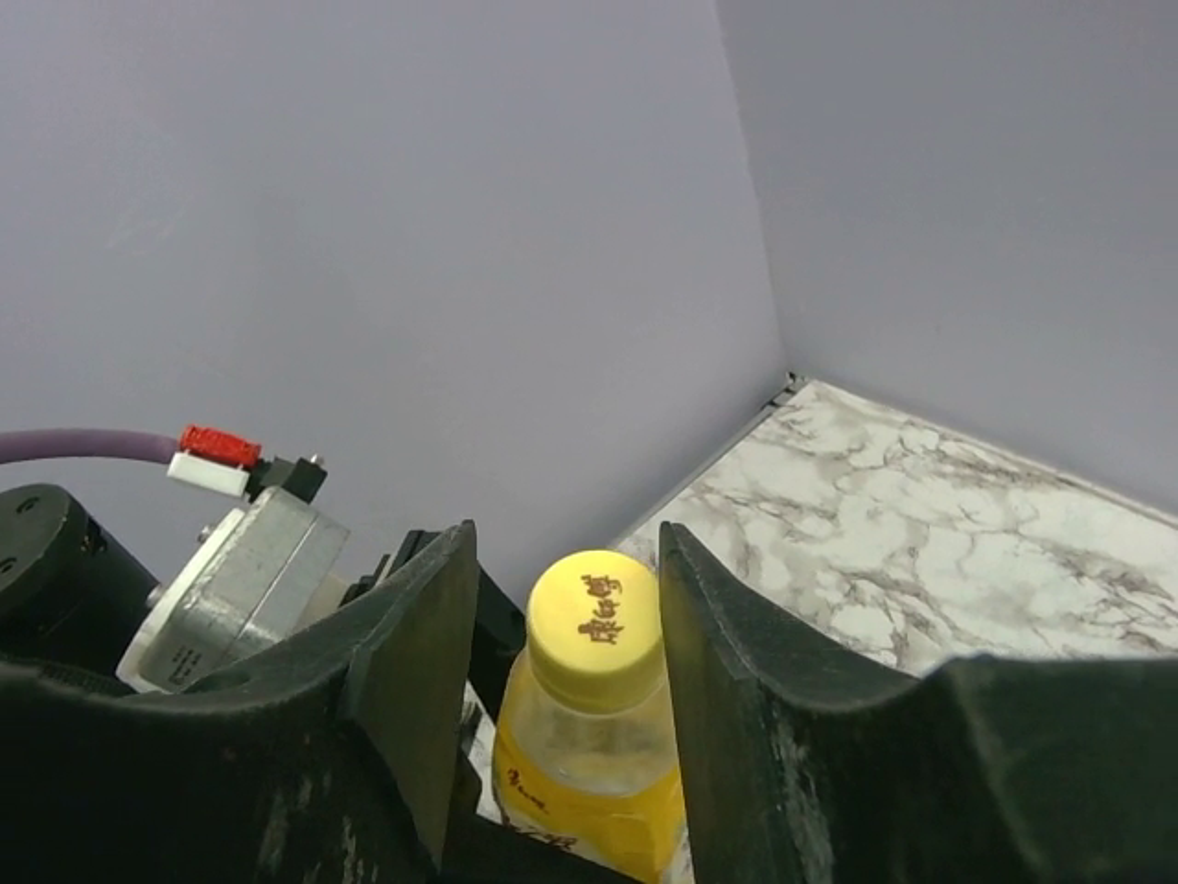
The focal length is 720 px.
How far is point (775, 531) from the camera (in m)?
0.775
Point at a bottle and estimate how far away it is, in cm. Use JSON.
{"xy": [586, 781], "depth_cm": 17.7}
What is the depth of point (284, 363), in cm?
56.6
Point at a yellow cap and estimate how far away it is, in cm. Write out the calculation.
Location: (595, 630)
Opposite edges: (588, 551), (600, 712)
Size in the image = sqrt((600 - 588)^2 + (712 - 551)^2) = 161 px
True size: about 3.3 cm
Depth = focal length * true size / size in the image = 720 * 3.3 / 161 = 14.8 cm
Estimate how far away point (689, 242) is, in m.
0.777
